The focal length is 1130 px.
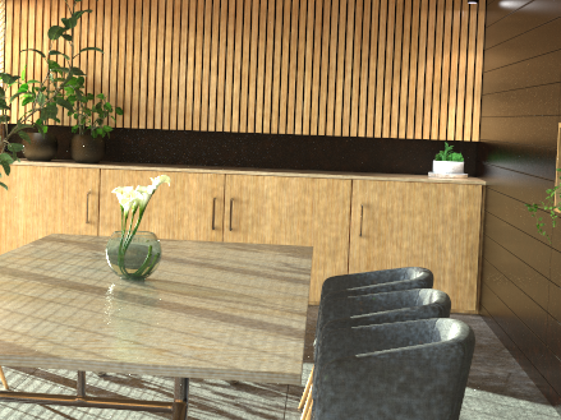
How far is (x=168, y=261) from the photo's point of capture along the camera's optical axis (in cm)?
663

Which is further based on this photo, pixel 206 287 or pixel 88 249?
pixel 88 249

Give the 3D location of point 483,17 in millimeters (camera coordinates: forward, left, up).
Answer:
(11380, -2000, 1912)

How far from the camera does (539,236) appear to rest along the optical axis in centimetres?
815

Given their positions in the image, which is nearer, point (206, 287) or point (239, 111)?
point (206, 287)

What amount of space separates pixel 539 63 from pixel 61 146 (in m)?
5.43

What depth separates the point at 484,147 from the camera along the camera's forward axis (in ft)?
36.3

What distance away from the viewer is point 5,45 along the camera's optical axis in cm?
1158

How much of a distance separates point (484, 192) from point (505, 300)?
1.69 meters

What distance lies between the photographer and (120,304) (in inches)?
199

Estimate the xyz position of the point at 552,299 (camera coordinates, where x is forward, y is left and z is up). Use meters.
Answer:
(7.63, -1.77, -0.58)

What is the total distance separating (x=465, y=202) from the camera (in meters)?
10.9

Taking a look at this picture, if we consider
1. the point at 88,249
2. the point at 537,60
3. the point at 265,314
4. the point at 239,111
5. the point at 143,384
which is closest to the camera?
the point at 265,314

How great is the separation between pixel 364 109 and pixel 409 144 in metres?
0.62

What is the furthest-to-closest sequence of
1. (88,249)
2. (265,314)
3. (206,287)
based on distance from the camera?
(88,249) > (206,287) > (265,314)

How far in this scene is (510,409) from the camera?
290 inches

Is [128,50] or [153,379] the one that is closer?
[153,379]

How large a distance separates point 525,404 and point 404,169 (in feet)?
14.9

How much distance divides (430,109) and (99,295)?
6781mm

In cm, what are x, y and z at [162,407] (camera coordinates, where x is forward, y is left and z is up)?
(462, 48, -81)

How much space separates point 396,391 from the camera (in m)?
4.60

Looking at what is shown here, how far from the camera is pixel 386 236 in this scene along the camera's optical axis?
36.0 ft

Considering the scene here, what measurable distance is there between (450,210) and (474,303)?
919 millimetres
